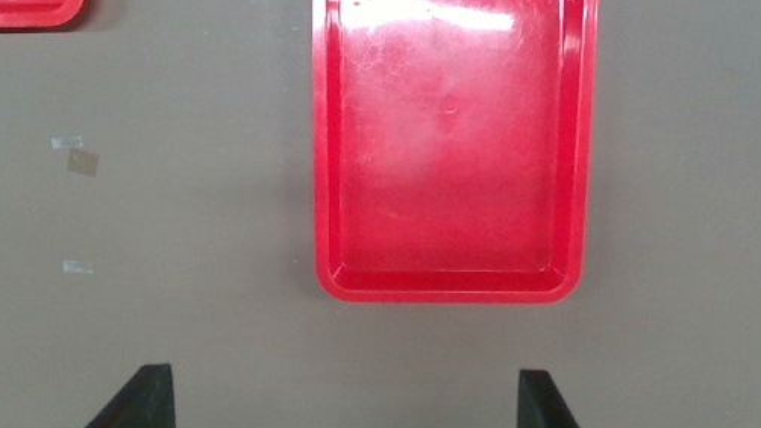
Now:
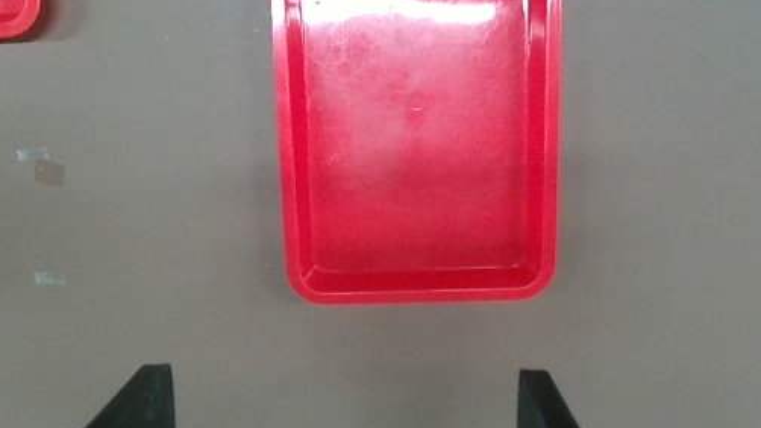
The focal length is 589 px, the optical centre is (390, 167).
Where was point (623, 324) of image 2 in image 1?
[645, 331]
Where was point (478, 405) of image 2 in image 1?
[498, 408]
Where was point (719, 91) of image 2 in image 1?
[747, 105]
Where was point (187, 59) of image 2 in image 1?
[225, 55]
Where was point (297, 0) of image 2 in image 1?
[337, 0]
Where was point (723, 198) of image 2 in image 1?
[748, 210]
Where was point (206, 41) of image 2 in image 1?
[245, 37]
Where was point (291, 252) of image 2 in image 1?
[321, 249]
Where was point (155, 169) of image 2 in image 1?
[188, 162]
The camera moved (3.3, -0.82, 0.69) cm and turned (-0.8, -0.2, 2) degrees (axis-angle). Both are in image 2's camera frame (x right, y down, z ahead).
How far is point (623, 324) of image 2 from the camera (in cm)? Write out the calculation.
In image 1: (645, 331)
Lens distortion: small
With the camera's turn undone = (645, 331) rotated by (0.8, 0.2, -2) degrees = (652, 313)
Disparity in x = 652 - 623 = 29 px
Pixels from centre = 652 - 390 = 262 px
Depth = (focal length · move right - pixels from centre · move ahead) / disparity = (589 · 3.3 - 262 · 0.69) / 29 = (1943.7 - 180.78) / 29 = 1762.92 / 29 = 60.8 cm
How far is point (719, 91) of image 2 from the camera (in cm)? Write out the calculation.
In image 1: (747, 105)
Lens distortion: small
With the camera's turn undone = (747, 105) rotated by (0.8, 0.2, -2) degrees = (748, 84)
Disparity in x = 748 - 719 = 29 px
Pixels from centre = 748 - 390 = 358 px
Depth = (focal length · move right - pixels from centre · move ahead) / disparity = (589 · 3.3 - 358 · 0.69) / 29 = (1943.7 - 247.02) / 29 = 1696.68 / 29 = 58.5 cm
